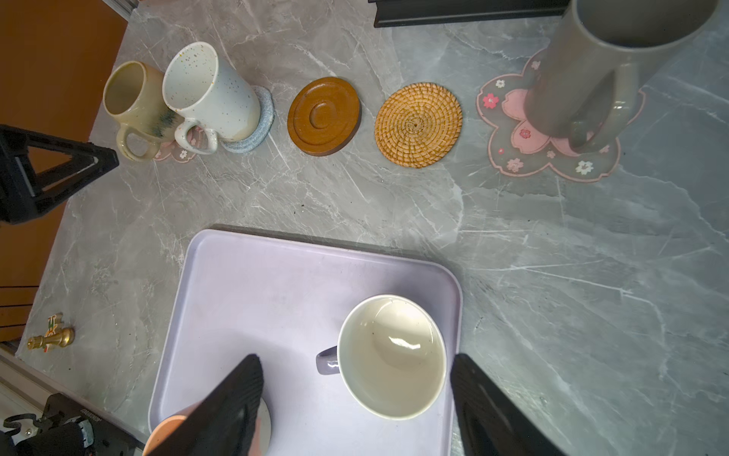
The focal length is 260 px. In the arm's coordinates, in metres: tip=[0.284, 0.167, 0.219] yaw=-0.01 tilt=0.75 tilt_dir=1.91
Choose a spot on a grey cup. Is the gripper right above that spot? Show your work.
Grey cup: pixel (591, 59)
Where the gripper would land: (409, 311)
Gap right in the picture ≈ 0.151 m
Gap up in the picture ≈ 0.176 m
Picture right, in the arm's axes = (cos(yaw), sin(yaw)) = (cos(-0.01), sin(-0.01)) = (1.000, -0.010)
Picture up, in the arm's axes = (-sin(yaw), cos(yaw)) = (0.010, 1.000)
Move = gap right × picture right + gap up × picture up = 0.151 × (1.000, -0.010) + 0.176 × (0.010, 1.000) = (0.153, 0.174) m
Goal = tip + move = (0.284, 0.167) + (0.153, 0.174) = (0.437, 0.341) m
Distance to move = √(0.153² + 0.174²) = 0.232 m
Lined up (within 0.02 m)? 0.232 ≥ 0.02, so no
